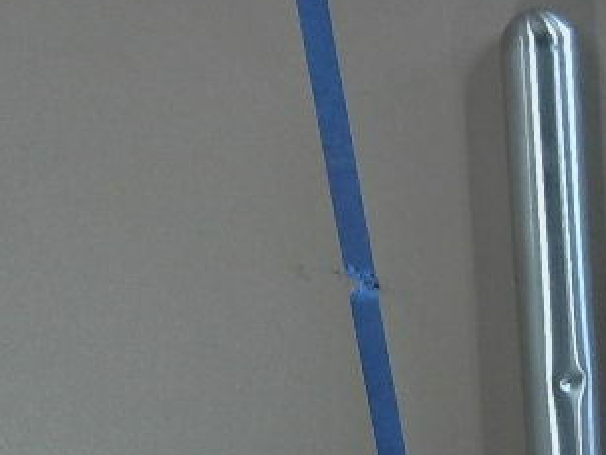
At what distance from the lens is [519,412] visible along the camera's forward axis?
320 mm

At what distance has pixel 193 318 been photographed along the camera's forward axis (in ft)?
1.03

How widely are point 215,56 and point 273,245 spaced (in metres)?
0.07

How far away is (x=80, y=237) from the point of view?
31.0 centimetres

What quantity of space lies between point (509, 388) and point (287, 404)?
0.252ft

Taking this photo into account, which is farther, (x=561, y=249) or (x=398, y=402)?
(x=398, y=402)

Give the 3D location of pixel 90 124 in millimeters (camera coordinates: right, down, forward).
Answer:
(-68, -33, 303)

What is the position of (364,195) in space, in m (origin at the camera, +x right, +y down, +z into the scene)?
(0.021, -0.011, 0.307)

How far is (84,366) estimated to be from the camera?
0.32m

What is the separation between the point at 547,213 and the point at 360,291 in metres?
0.07

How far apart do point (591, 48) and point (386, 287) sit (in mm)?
105

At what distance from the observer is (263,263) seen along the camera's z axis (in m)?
0.31

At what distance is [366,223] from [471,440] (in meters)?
0.09

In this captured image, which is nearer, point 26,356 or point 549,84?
point 549,84

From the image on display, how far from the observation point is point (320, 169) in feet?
1.00

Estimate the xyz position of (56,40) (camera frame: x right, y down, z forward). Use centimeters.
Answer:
(-7.8, -6.0, 29.9)

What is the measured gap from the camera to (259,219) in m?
0.31

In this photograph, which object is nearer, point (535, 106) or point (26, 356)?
point (535, 106)

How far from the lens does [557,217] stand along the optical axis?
0.956ft

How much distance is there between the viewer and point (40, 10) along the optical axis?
0.30 m

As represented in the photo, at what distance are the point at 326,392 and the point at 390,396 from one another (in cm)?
2.2
